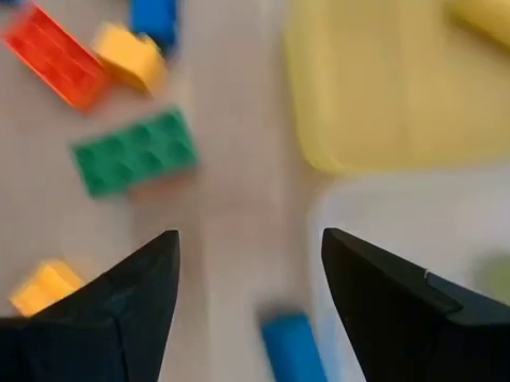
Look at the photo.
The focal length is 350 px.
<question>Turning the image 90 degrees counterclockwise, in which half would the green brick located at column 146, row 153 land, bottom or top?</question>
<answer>bottom</answer>
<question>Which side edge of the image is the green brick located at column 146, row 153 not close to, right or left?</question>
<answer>right</answer>
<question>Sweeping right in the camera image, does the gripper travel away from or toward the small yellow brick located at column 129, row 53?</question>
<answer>away from</answer>
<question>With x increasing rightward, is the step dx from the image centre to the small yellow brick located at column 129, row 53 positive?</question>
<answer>no</answer>
